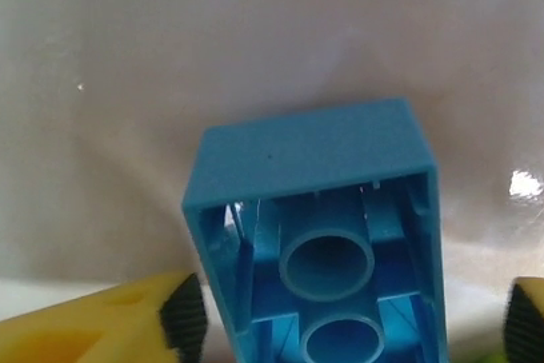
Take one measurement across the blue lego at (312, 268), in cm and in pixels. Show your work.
Physical size ~ 3.2 cm
Opposite edges: (207, 275), (441, 260)
Size in pixels = sqrt((441 - 207)**2 + (275 - 260)**2) = 234 px
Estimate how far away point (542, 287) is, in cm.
8.4
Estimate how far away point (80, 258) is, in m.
0.095
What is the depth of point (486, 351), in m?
0.117
